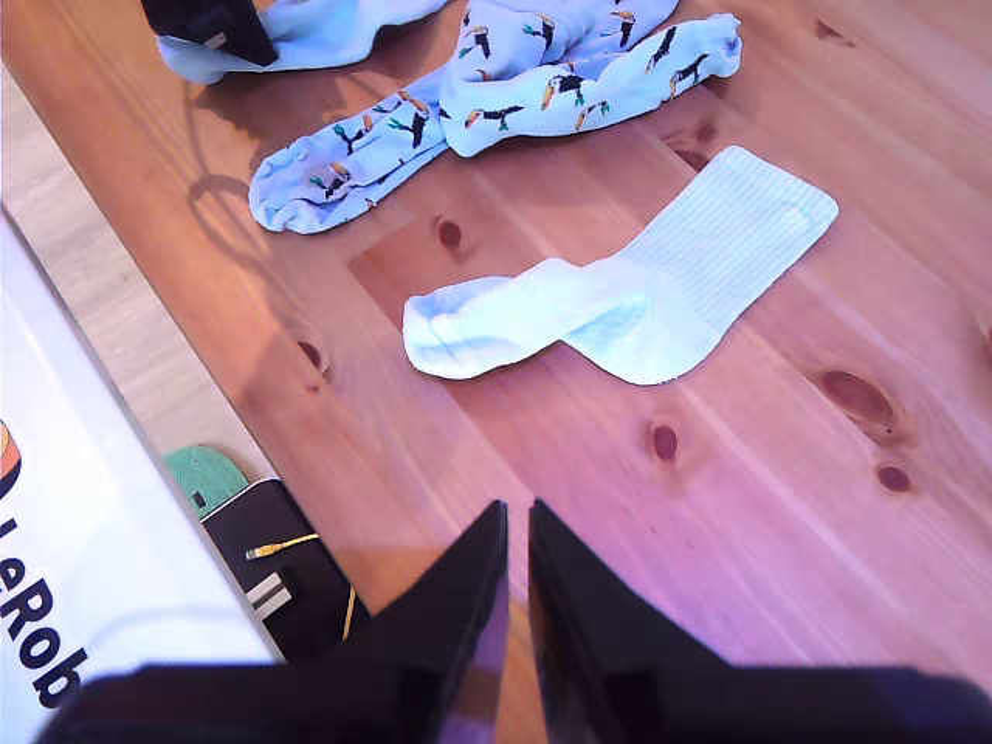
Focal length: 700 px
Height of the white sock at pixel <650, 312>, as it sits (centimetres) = 3.1
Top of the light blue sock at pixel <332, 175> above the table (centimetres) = 1.8
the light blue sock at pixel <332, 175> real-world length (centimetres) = 11.3
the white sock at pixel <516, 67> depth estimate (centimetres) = 40.6
